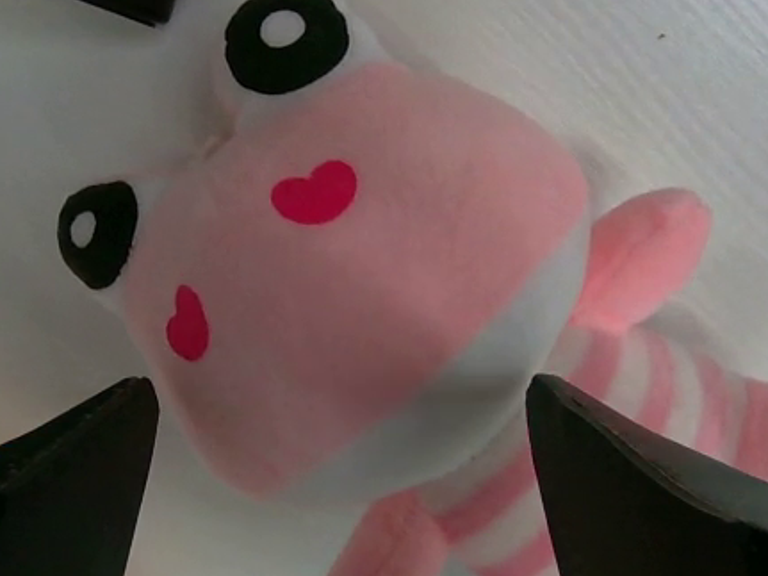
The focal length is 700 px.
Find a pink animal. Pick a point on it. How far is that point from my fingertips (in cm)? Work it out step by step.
Where the fingertips would meet: at (339, 395), depth ~ 14.9 cm
Pink animal: at (344, 295), depth ~ 12.9 cm
Forward = object depth - fingertip depth = 12.9 - 14.9 = -2.0 cm
Right of the fingertips ~ 0.1 cm
Down from the fingertips ~ -2.1 cm
Straight-line distance = sqrt(forward**2 + right**2 + down**2) = sqrt((-2.0)**2 + 0.1**2 + (-2.1)**2) = 2.9 cm
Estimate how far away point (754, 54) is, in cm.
19.1
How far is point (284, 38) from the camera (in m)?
0.154
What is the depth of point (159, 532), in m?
0.249
